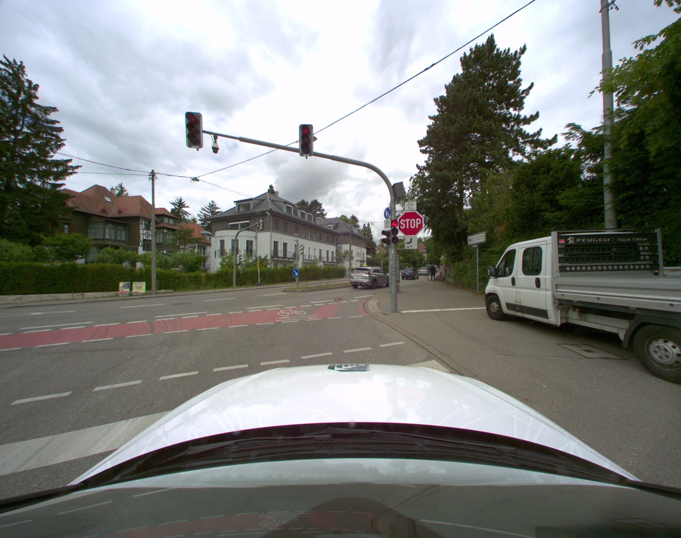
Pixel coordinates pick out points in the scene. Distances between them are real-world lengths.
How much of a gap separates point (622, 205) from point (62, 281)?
30730 millimetres

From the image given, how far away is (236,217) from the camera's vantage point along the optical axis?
3809 cm

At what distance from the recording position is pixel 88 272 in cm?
1961

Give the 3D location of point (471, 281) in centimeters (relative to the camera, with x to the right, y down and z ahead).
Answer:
(754, 81, 1516)

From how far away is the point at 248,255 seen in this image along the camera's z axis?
3371cm

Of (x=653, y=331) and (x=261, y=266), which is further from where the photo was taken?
(x=261, y=266)

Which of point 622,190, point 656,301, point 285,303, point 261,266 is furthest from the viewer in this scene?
point 261,266

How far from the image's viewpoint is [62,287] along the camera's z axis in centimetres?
1880

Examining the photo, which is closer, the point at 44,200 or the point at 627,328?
the point at 627,328

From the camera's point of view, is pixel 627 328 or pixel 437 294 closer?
pixel 627 328

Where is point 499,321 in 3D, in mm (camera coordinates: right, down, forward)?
(4245, 1468, 7003)

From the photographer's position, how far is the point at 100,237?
128ft

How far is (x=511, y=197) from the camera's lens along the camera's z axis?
9.80m

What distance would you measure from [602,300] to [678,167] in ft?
13.7

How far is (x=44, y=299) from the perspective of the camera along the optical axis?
18063 mm

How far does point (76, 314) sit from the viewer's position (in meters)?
9.90

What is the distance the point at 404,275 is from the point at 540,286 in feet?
88.8

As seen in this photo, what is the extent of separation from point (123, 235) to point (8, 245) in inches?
837

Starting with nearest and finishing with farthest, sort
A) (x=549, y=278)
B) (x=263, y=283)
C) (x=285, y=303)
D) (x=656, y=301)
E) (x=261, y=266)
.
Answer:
(x=656, y=301), (x=549, y=278), (x=285, y=303), (x=263, y=283), (x=261, y=266)

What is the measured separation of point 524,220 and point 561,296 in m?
5.87

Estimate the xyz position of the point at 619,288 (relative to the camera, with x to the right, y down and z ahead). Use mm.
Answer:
(4109, 304, 3816)

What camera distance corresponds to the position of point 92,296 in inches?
761

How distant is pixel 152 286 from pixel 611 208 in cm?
2680
